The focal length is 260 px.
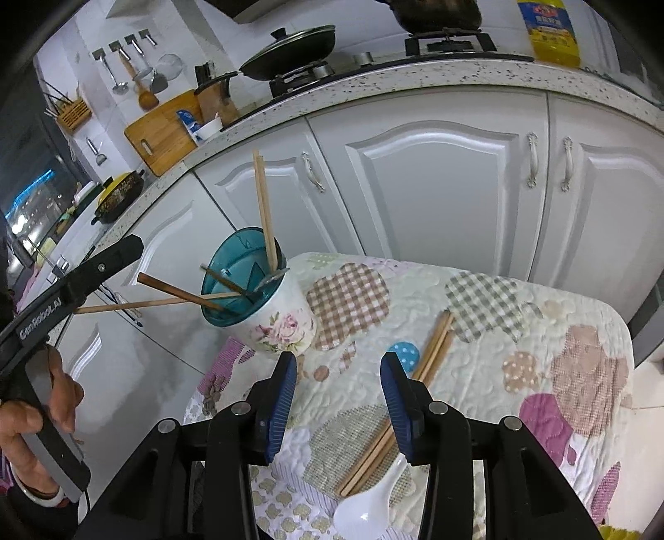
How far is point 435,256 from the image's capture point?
23.08 inches

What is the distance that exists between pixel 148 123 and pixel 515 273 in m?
1.328

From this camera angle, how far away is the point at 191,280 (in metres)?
0.705

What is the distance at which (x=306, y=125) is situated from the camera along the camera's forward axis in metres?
0.422

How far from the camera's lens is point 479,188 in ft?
1.285

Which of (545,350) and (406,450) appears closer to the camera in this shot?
(406,450)

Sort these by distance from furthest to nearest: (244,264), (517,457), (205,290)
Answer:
(244,264) > (205,290) > (517,457)

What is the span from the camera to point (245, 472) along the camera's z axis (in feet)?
0.171

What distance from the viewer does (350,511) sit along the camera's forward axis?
0.586ft

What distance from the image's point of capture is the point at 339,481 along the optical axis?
20.9cm

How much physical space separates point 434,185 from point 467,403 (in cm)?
39.1

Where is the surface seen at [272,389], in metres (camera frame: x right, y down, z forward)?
(-0.023, 0.035, 0.089)

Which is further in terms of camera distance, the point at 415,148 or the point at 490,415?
the point at 415,148

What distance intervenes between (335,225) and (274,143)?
25.7 cm

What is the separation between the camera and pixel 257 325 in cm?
25.6

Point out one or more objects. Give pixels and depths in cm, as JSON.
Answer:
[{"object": "quilted tablecloth", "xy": [518, 332], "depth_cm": 23.2}, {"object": "floral white wall", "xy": [281, 328], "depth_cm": 27.9}, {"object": "metal spoon", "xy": [274, 276], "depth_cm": 26.2}, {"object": "white spoon", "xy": [365, 498], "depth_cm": 18.3}]

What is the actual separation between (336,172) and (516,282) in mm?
409

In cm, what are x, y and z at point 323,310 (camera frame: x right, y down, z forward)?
(-1.7, 2.2, 36.3)
